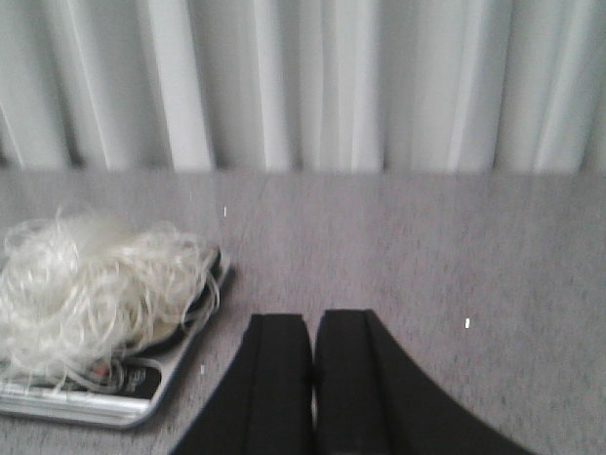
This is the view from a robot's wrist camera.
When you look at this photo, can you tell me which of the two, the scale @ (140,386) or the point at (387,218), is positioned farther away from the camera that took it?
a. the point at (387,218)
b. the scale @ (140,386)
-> a
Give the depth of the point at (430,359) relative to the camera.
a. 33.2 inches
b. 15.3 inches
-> b
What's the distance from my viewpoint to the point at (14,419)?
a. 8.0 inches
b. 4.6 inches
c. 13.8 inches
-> c
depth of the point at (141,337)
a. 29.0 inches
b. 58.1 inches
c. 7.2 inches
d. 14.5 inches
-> d
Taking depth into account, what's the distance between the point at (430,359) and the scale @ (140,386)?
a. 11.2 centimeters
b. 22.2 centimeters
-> b
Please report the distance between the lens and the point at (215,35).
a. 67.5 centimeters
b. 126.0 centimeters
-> a
